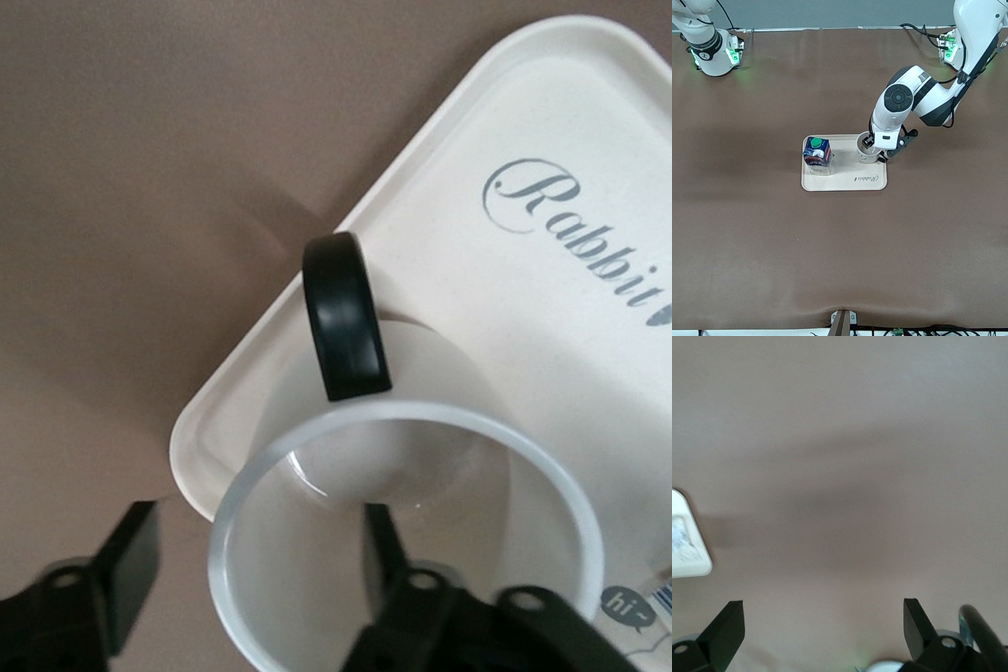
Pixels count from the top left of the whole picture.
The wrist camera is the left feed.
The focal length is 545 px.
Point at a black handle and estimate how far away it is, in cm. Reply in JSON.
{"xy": [345, 315], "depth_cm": 12.8}
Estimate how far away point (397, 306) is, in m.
0.200
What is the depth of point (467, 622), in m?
0.107
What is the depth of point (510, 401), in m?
0.208
